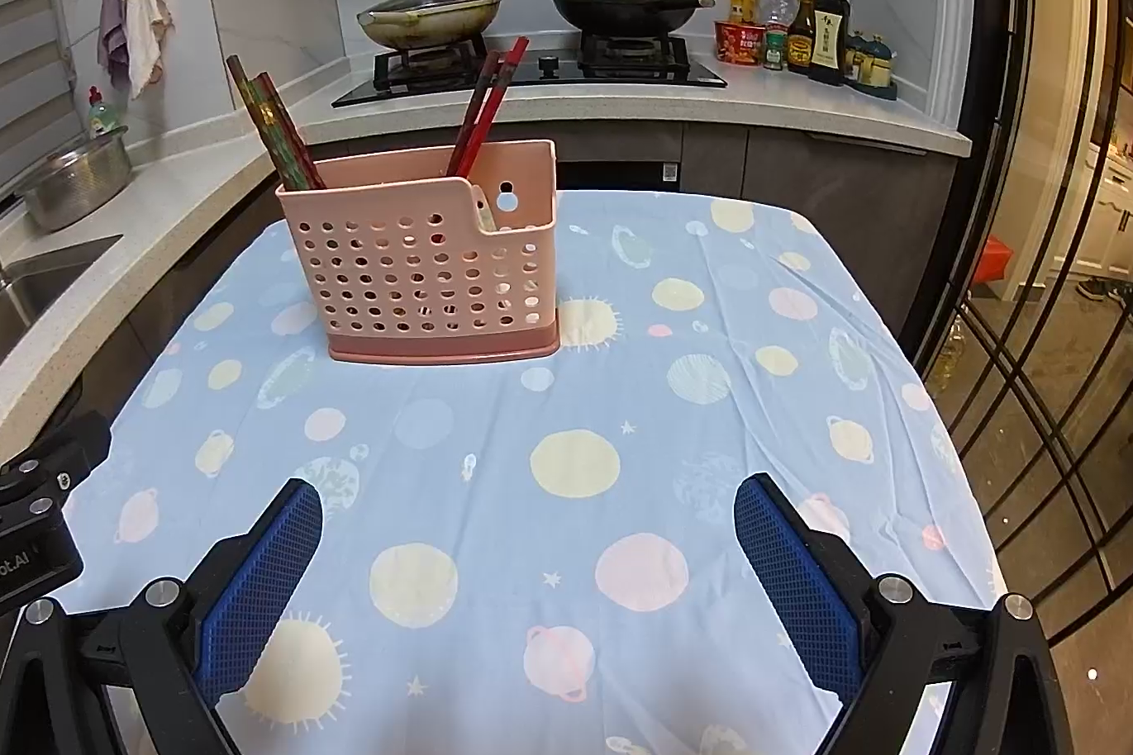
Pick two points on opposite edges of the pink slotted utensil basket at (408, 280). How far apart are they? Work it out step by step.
Physical size ≈ 15.9 cm
Opposite edges: (414, 149), (429, 364)
Size in the image = √((429 - 414)² + (364 - 149)²) = 216 px
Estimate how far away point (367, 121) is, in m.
0.79
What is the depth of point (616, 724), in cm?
18.4
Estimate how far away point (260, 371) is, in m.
0.38
